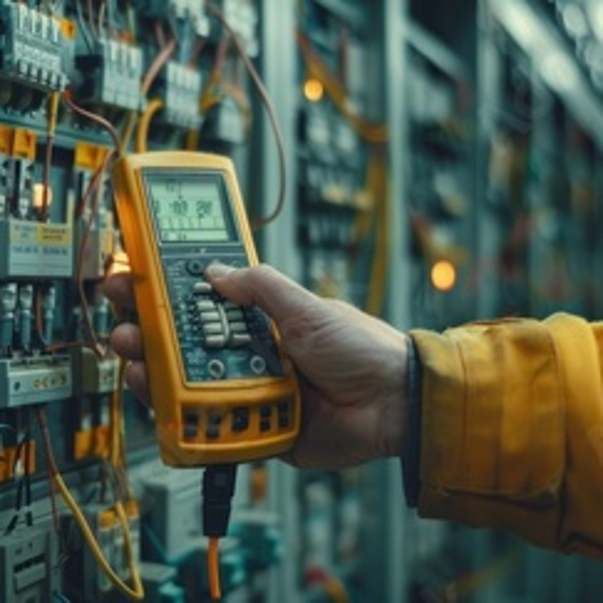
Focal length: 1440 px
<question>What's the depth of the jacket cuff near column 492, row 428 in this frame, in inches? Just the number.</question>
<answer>36.0</answer>
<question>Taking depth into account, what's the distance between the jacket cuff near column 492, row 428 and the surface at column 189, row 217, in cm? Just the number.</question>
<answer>23.5</answer>
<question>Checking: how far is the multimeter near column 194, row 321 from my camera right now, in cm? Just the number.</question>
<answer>88.4</answer>
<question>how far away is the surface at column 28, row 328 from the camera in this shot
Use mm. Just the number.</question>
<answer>932</answer>
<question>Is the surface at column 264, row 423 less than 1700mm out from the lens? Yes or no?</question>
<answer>Yes</answer>
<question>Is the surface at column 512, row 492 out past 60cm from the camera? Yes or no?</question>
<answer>Yes</answer>
